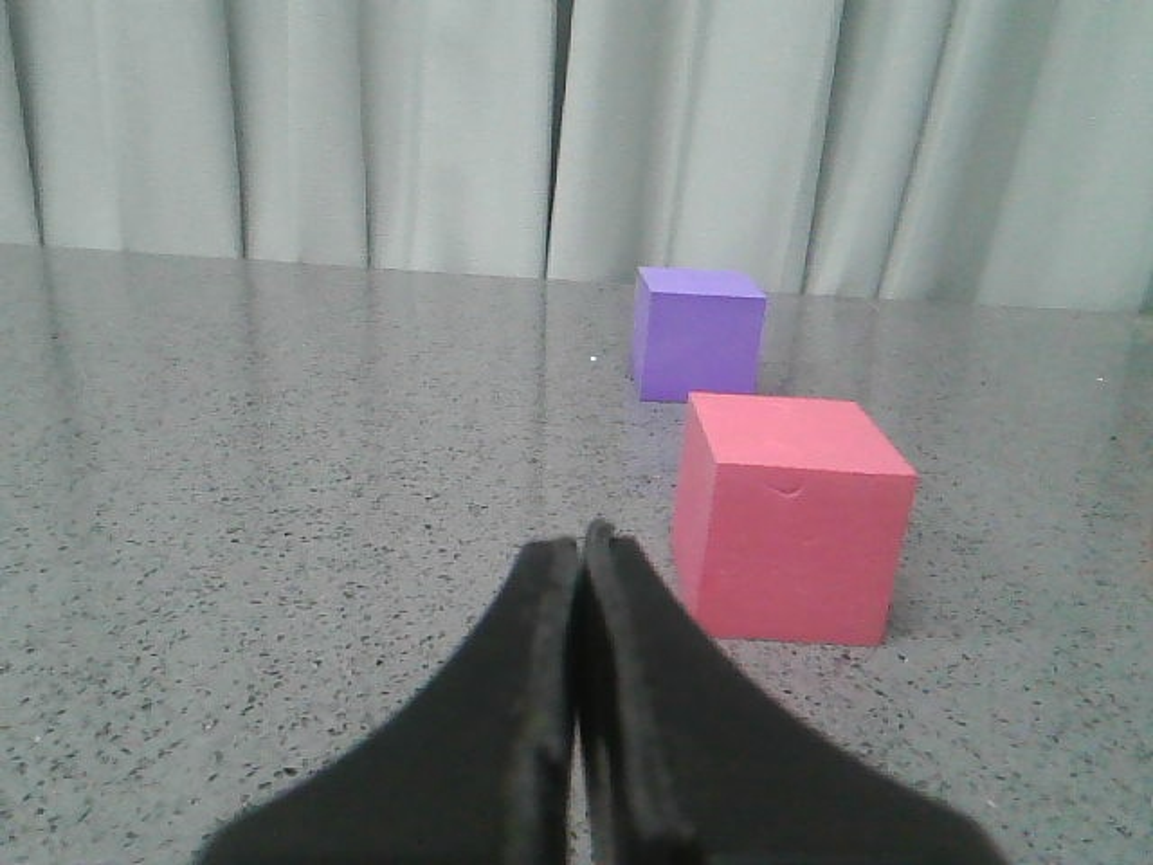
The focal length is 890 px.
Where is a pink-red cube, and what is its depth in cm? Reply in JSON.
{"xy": [795, 491], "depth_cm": 26.4}
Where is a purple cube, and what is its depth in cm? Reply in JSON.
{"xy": [698, 319], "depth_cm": 45.9}
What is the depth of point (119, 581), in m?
0.286
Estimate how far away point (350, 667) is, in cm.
25.4
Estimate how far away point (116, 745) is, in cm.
22.1
